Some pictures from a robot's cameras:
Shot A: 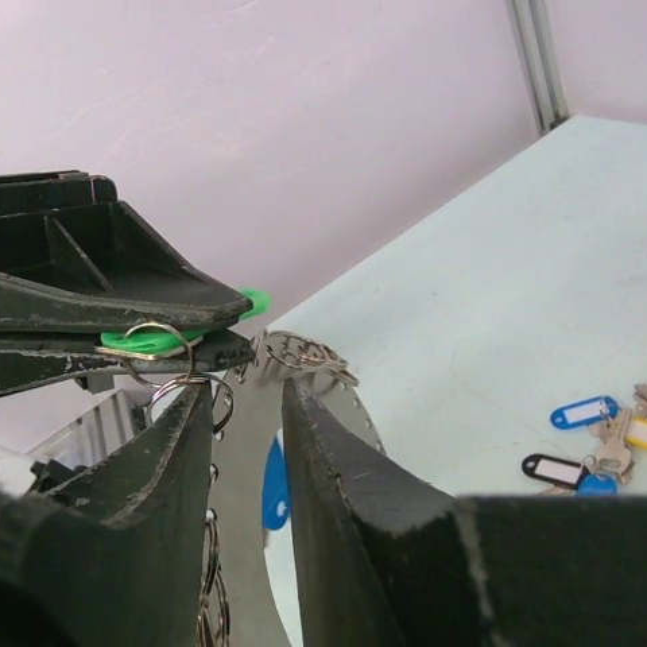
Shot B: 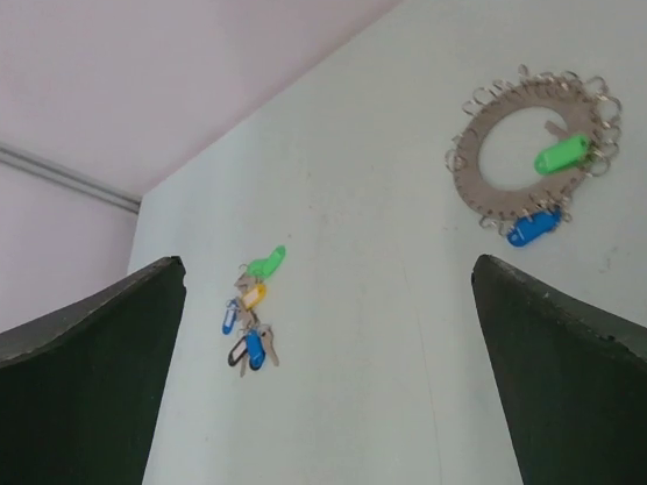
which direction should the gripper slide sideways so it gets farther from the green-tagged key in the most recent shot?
left
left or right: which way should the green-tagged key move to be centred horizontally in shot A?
right
